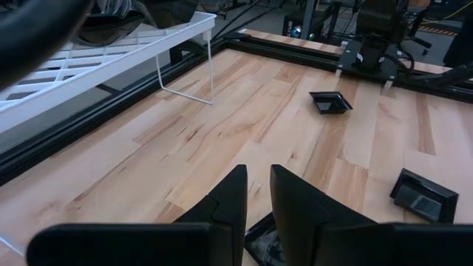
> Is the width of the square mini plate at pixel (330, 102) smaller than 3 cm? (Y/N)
N
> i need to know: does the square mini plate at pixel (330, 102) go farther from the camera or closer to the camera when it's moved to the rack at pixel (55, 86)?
closer
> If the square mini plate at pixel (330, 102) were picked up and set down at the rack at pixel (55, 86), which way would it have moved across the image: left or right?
left
